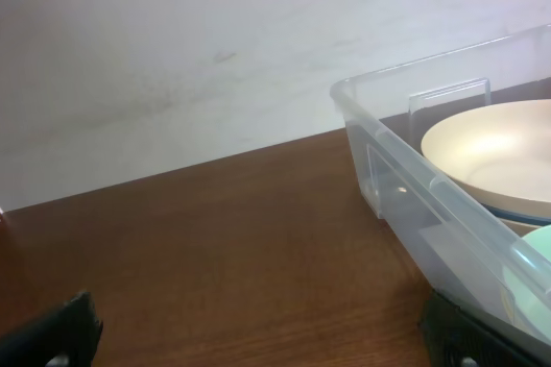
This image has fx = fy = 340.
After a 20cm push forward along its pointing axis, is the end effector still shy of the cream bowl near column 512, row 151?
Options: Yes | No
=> Yes
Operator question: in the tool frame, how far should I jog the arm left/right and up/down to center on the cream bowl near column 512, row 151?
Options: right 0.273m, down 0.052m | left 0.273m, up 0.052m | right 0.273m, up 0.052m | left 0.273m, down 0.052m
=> right 0.273m, down 0.052m
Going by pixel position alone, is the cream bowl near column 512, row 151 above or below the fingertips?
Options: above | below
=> above
